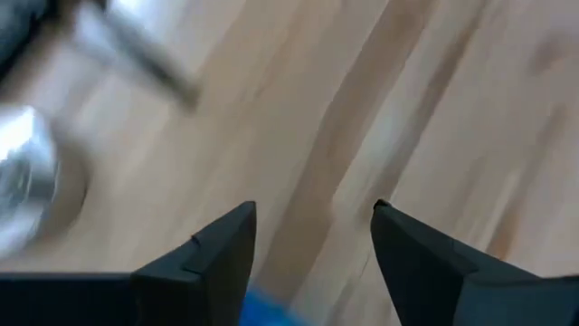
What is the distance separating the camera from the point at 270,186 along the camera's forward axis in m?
0.283

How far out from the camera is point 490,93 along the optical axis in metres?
0.288

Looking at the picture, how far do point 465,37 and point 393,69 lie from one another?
8.4 cm

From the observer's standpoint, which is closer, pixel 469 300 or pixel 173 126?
pixel 469 300

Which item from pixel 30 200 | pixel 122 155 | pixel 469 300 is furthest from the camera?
pixel 122 155

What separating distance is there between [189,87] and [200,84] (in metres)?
0.012

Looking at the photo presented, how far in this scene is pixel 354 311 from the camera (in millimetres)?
253

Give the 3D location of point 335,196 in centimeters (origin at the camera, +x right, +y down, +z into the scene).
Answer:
(4.1, 3.0, 27.7)

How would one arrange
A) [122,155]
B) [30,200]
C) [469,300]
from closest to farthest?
[469,300] → [30,200] → [122,155]

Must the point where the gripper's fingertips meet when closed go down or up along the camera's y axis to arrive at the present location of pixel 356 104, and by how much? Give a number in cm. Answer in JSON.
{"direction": "up", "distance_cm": 8.0}

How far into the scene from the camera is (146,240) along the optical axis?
27.8 centimetres

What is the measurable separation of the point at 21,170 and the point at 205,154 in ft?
0.500

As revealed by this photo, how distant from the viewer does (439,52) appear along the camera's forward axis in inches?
11.88

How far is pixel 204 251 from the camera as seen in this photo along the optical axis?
6.7cm

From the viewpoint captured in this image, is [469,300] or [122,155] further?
[122,155]

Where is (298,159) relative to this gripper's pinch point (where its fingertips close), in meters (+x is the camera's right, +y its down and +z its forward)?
(-0.004, -0.024, 0.177)

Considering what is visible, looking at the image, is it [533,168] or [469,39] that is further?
[469,39]

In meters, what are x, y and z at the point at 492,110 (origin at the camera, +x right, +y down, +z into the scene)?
(0.197, -0.053, 0.284)

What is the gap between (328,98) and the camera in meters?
0.299

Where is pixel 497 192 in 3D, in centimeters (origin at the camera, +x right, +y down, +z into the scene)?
(19.0, 2.5, 26.7)

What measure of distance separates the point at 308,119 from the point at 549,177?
0.229 meters

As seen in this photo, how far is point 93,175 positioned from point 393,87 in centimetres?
31.7

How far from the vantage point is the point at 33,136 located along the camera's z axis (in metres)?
0.262

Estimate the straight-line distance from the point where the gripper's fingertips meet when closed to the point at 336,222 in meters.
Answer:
0.168

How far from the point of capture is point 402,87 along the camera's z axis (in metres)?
0.296

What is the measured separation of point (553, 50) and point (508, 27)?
0.156ft

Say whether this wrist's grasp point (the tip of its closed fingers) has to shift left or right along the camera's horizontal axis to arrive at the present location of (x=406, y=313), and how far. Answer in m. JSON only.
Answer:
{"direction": "right", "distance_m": 0.022}
